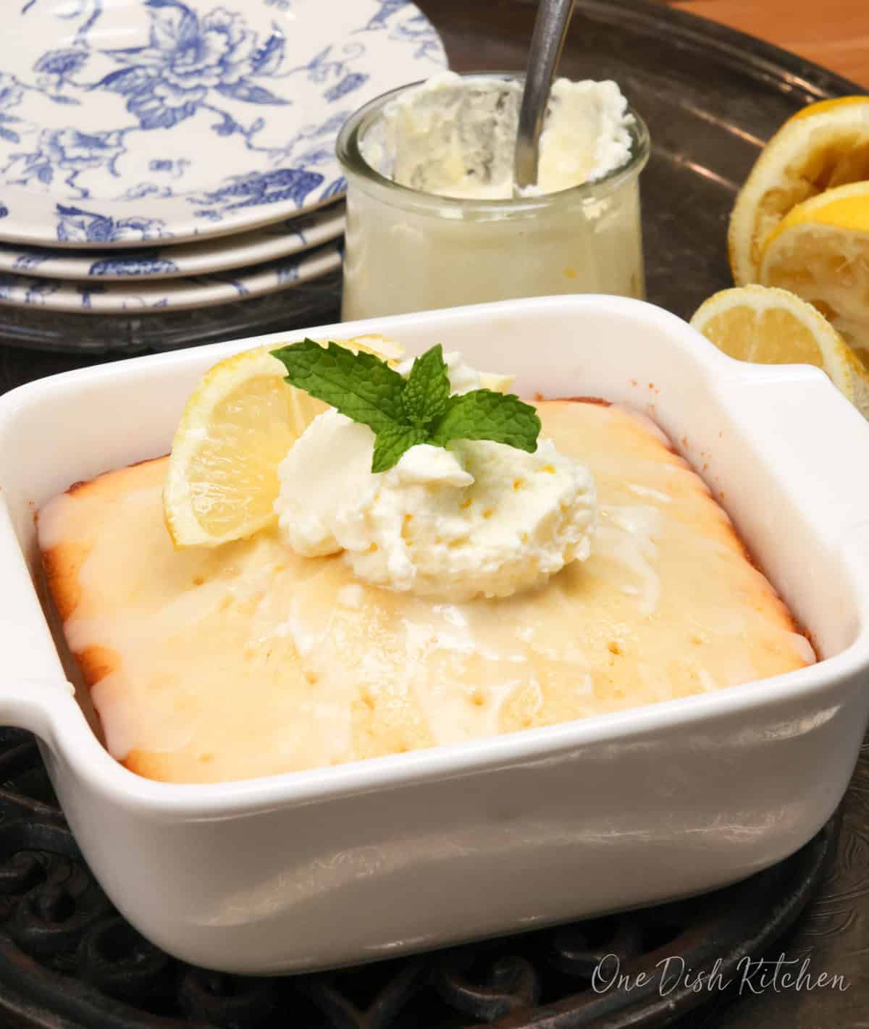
Planning a pinch grasp on the dollop of whipped cream near column 436, row 507: how wide is it (inches)? Just the number.
=> 2.1
What is the longest dimension of the lemon cake (inches)? Just the number.
=> 4.8
Find the true width of the glass jar. Answer in inches. Just the number.
=> 2.6
What is the length of the glass jar rim at its widest or tallest, whichever is longer (inches)? Just the number.
=> 2.6
What's your best estimate of how long the fresh mint sprig is (inches)? Just the number.
=> 1.9
